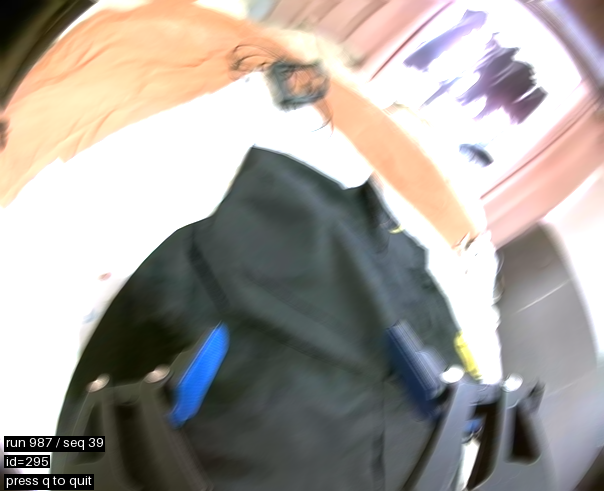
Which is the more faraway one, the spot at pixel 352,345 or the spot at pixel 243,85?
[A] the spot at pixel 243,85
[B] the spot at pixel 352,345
[A]
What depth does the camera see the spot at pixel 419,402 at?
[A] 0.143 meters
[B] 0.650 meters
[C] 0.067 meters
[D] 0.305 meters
[C]
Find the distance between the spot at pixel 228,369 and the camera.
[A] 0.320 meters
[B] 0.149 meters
[B]
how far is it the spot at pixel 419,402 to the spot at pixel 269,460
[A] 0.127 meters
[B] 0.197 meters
[A]
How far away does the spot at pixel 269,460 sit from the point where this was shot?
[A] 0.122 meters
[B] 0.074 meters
[A]
